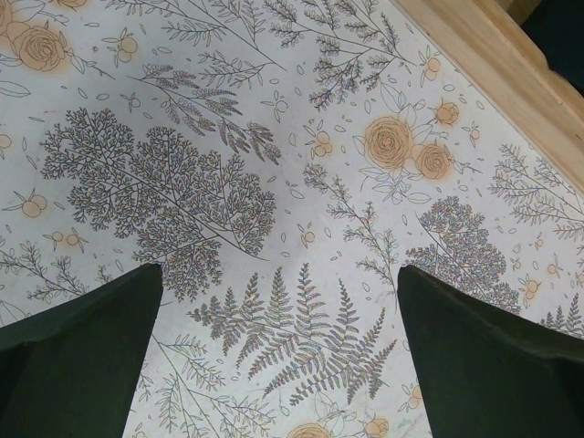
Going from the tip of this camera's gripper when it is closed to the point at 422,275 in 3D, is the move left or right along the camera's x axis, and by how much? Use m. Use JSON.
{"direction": "right", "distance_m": 0.048}

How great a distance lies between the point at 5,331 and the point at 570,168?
37.6 cm

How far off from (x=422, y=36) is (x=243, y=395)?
0.974 feet

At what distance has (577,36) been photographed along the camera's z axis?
10.08 inches

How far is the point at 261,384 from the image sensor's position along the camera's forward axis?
0.280 metres

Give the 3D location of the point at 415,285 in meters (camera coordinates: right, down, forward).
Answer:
(0.041, 0.022, 0.130)

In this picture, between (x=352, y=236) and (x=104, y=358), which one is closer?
(x=104, y=358)

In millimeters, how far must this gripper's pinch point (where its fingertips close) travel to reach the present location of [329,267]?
144

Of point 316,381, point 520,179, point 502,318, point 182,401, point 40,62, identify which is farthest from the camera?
point 520,179

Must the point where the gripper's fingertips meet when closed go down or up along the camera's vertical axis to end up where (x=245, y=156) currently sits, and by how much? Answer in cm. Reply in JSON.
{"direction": "up", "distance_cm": 6.4}

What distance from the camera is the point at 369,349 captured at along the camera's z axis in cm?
29.9

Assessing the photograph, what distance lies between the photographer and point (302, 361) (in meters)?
0.286

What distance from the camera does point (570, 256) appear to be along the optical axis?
13.41 inches

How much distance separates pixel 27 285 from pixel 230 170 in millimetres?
147

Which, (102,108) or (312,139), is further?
(312,139)

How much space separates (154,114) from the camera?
255 millimetres

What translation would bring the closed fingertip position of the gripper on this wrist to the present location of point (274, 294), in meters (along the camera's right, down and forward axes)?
(-0.008, 0.033, 0.130)

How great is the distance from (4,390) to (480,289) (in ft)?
1.072

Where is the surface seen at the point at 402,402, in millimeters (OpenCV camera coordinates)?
(87, 145, 307)

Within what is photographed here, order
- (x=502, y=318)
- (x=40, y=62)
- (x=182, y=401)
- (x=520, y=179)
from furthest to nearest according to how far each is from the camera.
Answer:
(x=520, y=179)
(x=182, y=401)
(x=40, y=62)
(x=502, y=318)

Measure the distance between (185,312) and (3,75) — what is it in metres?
0.185

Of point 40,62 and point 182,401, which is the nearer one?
point 40,62

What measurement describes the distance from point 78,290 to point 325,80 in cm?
21.9

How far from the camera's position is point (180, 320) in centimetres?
26.4

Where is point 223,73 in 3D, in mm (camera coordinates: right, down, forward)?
(-47, -98, 265)

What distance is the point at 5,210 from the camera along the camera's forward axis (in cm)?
23.7

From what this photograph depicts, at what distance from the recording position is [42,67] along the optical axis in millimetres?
239
